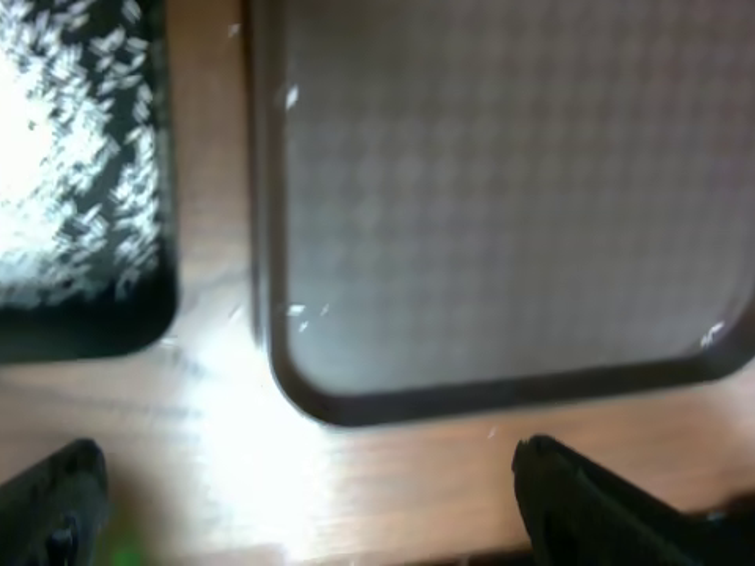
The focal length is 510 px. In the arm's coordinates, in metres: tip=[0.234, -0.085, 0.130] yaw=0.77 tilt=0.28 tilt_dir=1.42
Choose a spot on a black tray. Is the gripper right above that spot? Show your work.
Black tray: pixel (106, 323)
Spot straight below the gripper: (234, 271)
Error right in the image ≈ -0.053 m
Error up in the image ≈ -0.016 m
Image right, in the arm's axes = (cos(yaw), sin(yaw)) = (cos(0.77), sin(0.77)) = (0.718, 0.696)
Image up, in the arm's axes = (-sin(yaw), cos(yaw)) = (-0.696, 0.718)
Move = error right · image right + error up · image up = -0.053 · (0.718, 0.696) + (-0.016) · (-0.696, 0.718) = (-0.027, -0.048) m
New position = tip + move = (0.234, -0.085) + (-0.027, -0.048) = (0.207, -0.133) m
Length of the move = √((-0.027)² + (-0.048)²) = 0.055 m
Lined up (within 0.02 m)? 0.055 ≥ 0.02, so no
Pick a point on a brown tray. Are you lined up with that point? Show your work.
Brown tray: pixel (532, 159)
Spot straight below the gripper: (234, 271)
Error right in the image ≈ 0.140 m
Error up in the image ≈ 0.048 m
Image right, in the arm's axes = (cos(yaw), sin(yaw)) = (cos(0.77), sin(0.77)) = (0.718, 0.696)
Image up, in the arm's axes = (-sin(yaw), cos(yaw)) = (-0.696, 0.718)
Move = error right · image right + error up · image up = 0.140 · (0.718, 0.696) + 0.048 · (-0.696, 0.718) = (0.067, 0.132) m
New position = tip + move = (0.234, -0.085) + (0.067, 0.132) = (0.301, 0.047) m
Length of the move = √(0.067² + 0.132²) = 0.148 m
Lined up (within 0.02 m)? 0.148 ≥ 0.02, so no
